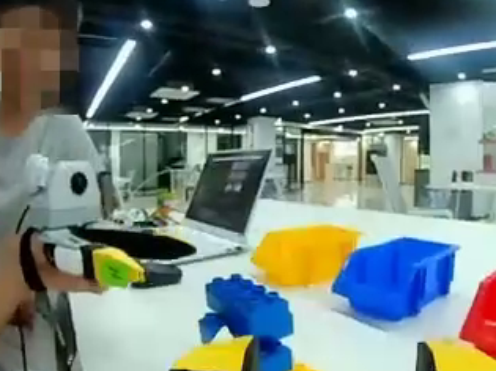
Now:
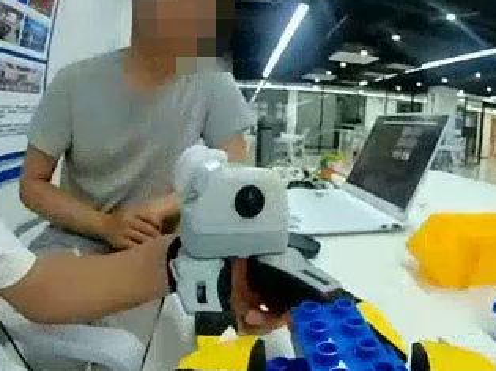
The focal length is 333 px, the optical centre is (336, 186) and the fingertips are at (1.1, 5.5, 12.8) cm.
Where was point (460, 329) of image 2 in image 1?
[311, 311]
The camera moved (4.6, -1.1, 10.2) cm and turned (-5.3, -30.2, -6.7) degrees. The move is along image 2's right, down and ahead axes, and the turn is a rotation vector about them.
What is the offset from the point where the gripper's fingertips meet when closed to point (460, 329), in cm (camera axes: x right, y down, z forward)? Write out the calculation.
Same point in image 1: (311, 311)
Lens distortion: too large to triangulate
Depth by eye: about 30.9 cm
Right of the camera: about 13.0 cm
Down from the camera: about 15.0 cm
Offset = (right, down, depth) - fingertips = (13.0, 15.0, 30.9) - (1.1, 5.5, 12.8) = (11.9, 9.5, 18.1) cm
If I closed now, would that point be between the fingertips? no
